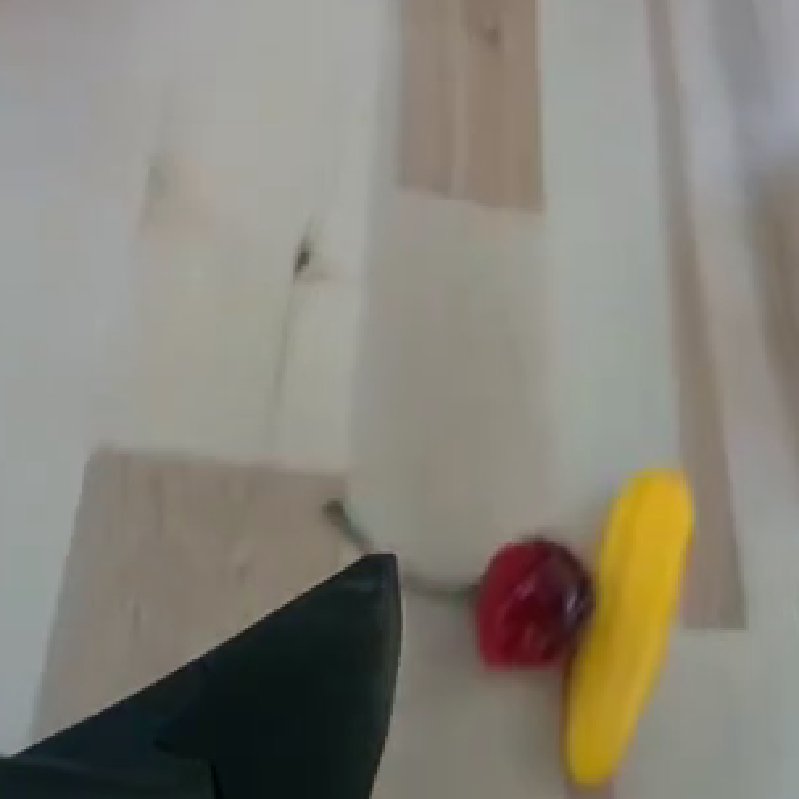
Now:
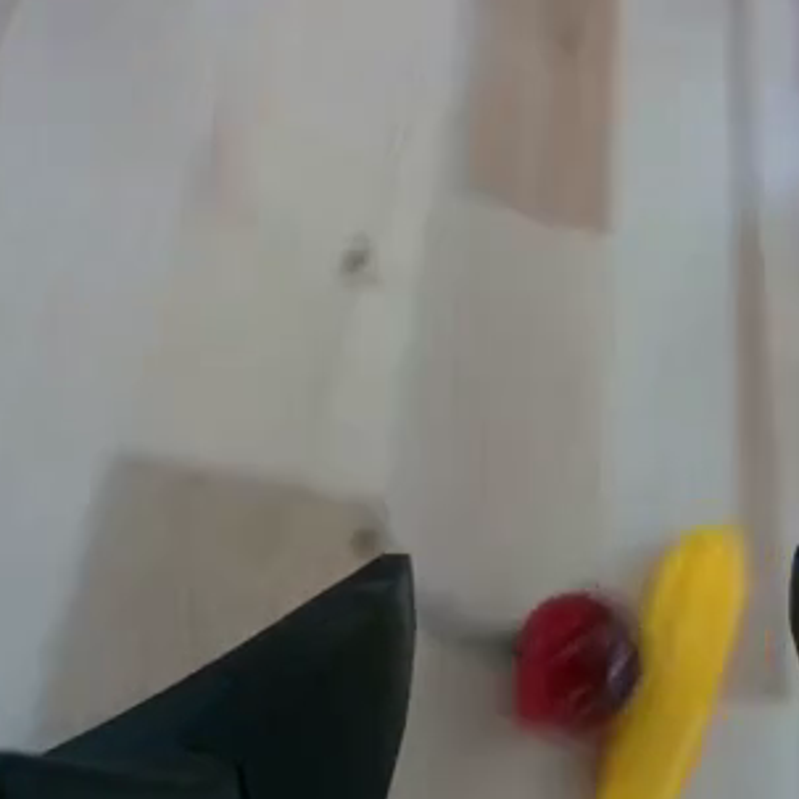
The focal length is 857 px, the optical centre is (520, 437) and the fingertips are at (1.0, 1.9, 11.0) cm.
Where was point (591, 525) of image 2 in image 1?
[541, 480]
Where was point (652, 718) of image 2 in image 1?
[609, 648]
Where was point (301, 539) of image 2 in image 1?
[277, 514]
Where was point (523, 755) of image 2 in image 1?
[490, 693]
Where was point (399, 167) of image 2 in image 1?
[337, 168]
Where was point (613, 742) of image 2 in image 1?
[574, 674]
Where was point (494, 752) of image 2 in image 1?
[463, 693]
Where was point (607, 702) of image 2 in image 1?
[563, 637]
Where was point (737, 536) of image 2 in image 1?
[682, 476]
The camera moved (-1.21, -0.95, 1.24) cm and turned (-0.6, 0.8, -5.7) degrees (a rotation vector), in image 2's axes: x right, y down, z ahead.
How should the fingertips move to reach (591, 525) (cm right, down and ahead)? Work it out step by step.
Match in image 1: (541, 480)
Lens distortion: small
Corrected for the turn = (541, 480) rotated by (0.6, -0.8, 5.7) degrees = (525, 472)
Parallax in x = 525 − 591 = -66 px
Pixels from centre = 525 − 520 = 5 px
Depth = (focal length × move right − pixels from centre × move ahead) ÷ parallax = (857 × (-1.21) − 5 × 1.24) ÷ (-66) = (-1036.97 − 6.2) ÷ (-66) = -1043.17 ÷ (-66) = 15.8 cm
Right of the camera = (x − centre x) × depth ÷ focal length = (591 − 520) × 15.8 ÷ 857 = 1.3 cm
Down from the camera = (y − centre y) × depth ÷ focal length = (525 − 437) × 15.8 ÷ 857 = 1.6 cm
From the fingertips = (right, down, depth) − fingertips = (1.3, 1.6, 15.8) − (1.0, 1.9, 11.0) = (0.3, -0.3, 4.8) cm
Would the fingertips close on that exact spot? no
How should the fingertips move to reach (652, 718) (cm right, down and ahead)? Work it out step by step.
Match in image 1: (609, 648)
Lens distortion: small
Corrected for the turn = (609, 648) rotated by (0.6, -0.8, 5.7) degrees = (576, 645)
Parallax in x = 576 − 652 = -76 px
Pixels from centre = 576 − 520 = 56 px
Depth = (focal length × move right − pixels from centre × move ahead) ÷ parallax = (857 × (-1.21) − 56 × 1.24) ÷ (-76) = (-1036.97 − 69.44) ÷ (-76) = -1106.41 ÷ (-76) = 14.6 cm
Right of the camera = (x − centre x) × depth ÷ focal length = (652 − 520) × 14.6 ÷ 857 = 2.2 cm
Down from the camera = (y − centre y) × depth ÷ focal length = (718 − 437) × 14.6 ÷ 857 = 4.8 cm
From the fingertips = (right, down, depth) − fingertips = (2.2, 4.8, 14.6) − (1.0, 1.9, 11.0) = (1.2, 2.9, 3.6) cm
Would the fingertips close on that exact spot? no
